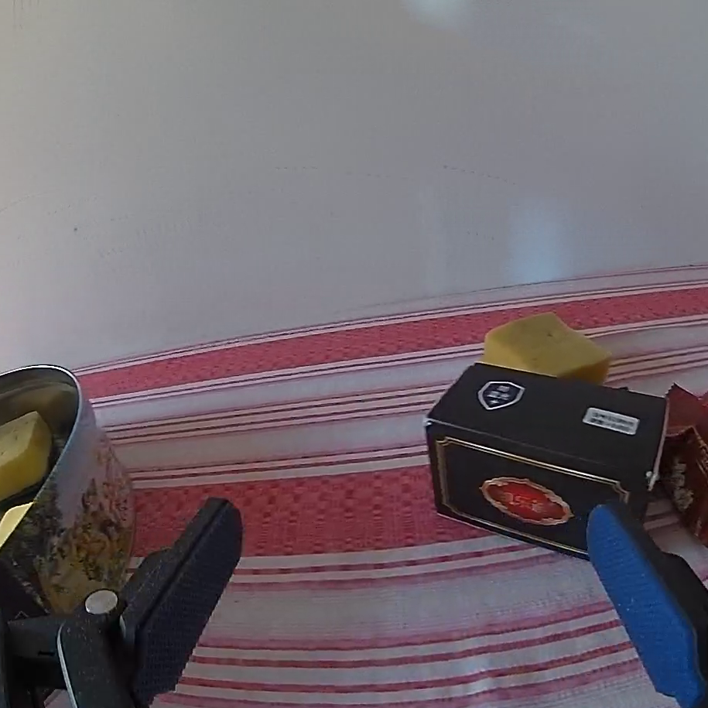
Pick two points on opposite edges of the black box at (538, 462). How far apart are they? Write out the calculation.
Actual size ≈ 6.7 cm
Opposite edges: (524, 540), (555, 377)
Apparent size = √((555 - 524)² + (540 - 377)²) = 166 px
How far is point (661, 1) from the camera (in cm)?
28.0
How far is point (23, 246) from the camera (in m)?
0.34
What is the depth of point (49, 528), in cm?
14.6
